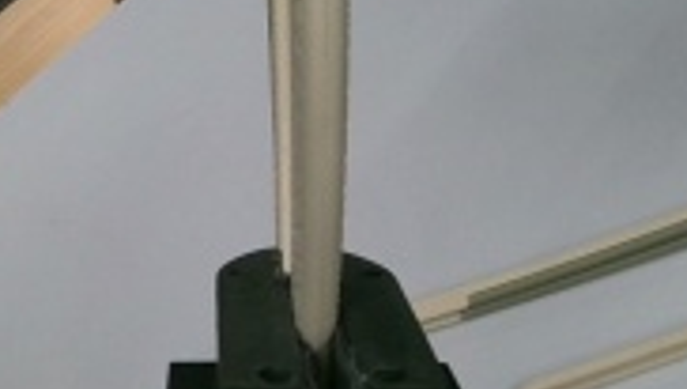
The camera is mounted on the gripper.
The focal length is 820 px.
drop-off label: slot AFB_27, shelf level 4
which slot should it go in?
AFB_27

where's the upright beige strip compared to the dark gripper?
between its jaws, sticking up

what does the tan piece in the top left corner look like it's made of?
it looks like it's made of wood.

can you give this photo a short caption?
wrist view over a plain grey surface

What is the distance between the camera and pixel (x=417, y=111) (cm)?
I'd say 48.9 cm.

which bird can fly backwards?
a hummingbird

